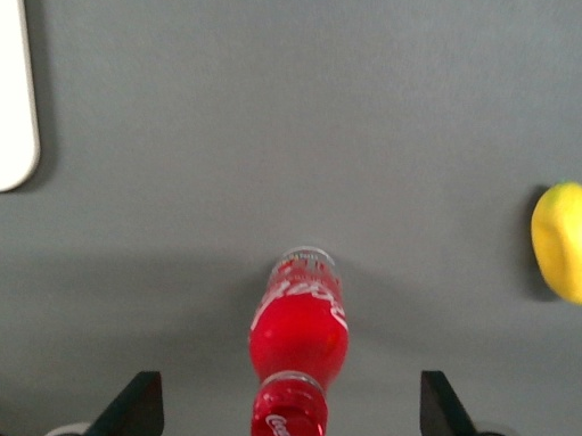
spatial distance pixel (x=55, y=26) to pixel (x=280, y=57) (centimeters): 15.4
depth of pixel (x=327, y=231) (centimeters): 31.9
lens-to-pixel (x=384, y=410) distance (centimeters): 33.9
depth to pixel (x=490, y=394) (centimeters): 33.3
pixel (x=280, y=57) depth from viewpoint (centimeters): 30.2
